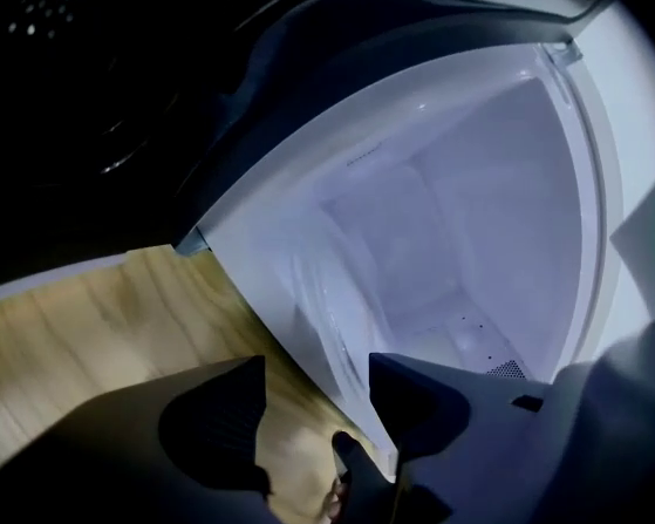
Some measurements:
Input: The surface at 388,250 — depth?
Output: 330 millimeters
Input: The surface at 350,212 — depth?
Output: 309 millimeters
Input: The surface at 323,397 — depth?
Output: 138 millimeters
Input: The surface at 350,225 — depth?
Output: 313 millimeters
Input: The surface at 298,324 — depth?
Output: 122 millimeters
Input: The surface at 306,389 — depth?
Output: 127 millimeters
